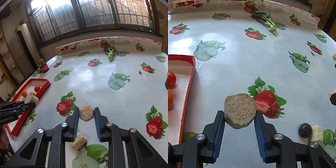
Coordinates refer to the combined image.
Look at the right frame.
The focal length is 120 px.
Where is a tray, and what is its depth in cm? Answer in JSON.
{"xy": [187, 91], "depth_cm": 18.0}
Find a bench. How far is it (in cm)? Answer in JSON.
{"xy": [225, 64], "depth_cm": 27.1}
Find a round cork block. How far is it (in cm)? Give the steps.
Location: (239, 118)
Endpoints: (238, 93), (242, 128)
Apparent size = sqrt((242 - 238)**2 + (128 - 93)**2) = 35 px
True size ~ 3.3 cm
Distance = focal length * true size / apparent size = 120 * 3.3 / 35 = 11.3 cm
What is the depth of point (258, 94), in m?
0.232
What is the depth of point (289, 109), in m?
0.219
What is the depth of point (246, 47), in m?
0.327
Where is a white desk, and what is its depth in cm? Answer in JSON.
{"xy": [237, 64], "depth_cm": 27.7}
